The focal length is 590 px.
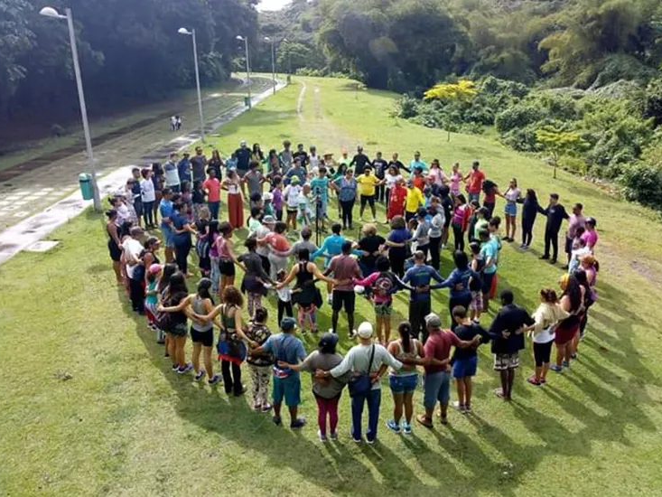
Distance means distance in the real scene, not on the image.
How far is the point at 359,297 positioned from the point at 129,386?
449cm

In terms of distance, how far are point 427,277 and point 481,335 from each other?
5.15 feet

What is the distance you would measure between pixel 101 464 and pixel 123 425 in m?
0.76

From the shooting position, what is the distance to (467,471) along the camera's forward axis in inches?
267

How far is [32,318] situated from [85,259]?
3.02m

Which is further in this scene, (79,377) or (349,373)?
(79,377)

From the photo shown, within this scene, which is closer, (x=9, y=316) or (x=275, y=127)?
(x=9, y=316)

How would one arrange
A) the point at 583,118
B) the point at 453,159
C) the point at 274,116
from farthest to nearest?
the point at 274,116, the point at 583,118, the point at 453,159

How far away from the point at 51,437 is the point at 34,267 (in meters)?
6.82

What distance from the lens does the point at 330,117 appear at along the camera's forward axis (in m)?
37.8

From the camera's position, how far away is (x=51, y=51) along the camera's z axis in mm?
29143

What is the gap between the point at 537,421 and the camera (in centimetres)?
770

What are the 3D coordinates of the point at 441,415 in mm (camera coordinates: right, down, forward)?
(1432, 2165, 7647)

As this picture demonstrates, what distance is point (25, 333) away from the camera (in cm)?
1000

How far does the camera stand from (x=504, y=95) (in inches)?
1671

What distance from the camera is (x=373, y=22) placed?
175ft

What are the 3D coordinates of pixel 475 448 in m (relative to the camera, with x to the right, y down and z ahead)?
(1.76, 2.44, 7.16)

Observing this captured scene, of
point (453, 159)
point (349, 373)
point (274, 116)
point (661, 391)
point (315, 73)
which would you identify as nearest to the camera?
point (349, 373)

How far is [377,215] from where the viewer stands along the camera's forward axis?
16.4 m

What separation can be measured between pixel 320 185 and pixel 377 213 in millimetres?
2853

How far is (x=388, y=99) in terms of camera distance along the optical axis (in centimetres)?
4919

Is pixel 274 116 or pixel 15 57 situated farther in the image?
pixel 274 116

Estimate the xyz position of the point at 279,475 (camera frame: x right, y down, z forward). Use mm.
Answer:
(-580, 2560, 6645)
